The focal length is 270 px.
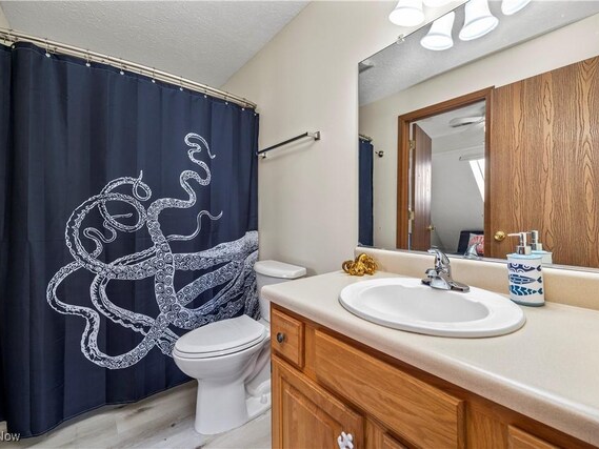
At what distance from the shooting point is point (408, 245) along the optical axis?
1.14 m

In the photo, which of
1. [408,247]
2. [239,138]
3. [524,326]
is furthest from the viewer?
[239,138]

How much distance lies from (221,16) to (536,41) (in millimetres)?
1590

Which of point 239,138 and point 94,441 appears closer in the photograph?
point 94,441

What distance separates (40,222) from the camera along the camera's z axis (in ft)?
4.11

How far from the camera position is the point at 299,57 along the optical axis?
1609mm

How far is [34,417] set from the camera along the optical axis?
1.23 meters

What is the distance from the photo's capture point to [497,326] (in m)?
0.55

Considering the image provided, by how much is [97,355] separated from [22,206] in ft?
2.68

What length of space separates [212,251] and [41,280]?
823mm

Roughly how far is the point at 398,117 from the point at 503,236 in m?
0.65

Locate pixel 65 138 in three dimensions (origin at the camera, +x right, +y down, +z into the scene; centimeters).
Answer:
(-116, -43, 132)

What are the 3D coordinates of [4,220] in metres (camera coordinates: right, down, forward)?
(-1.35, -0.02, 1.22)

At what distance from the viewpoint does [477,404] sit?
46 centimetres

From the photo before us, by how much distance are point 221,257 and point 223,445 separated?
1.01 metres

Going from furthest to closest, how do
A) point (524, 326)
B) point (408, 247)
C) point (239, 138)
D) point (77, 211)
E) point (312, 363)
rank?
1. point (239, 138)
2. point (77, 211)
3. point (408, 247)
4. point (312, 363)
5. point (524, 326)

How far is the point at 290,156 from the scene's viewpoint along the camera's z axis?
171cm

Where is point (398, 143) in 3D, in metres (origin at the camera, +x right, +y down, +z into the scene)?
(0.44, -0.36, 1.20)

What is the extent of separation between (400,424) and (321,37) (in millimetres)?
1717

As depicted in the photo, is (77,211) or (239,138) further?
(239,138)

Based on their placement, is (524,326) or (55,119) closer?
(524,326)

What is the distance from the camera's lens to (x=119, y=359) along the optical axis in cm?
146

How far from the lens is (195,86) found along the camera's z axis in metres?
1.70
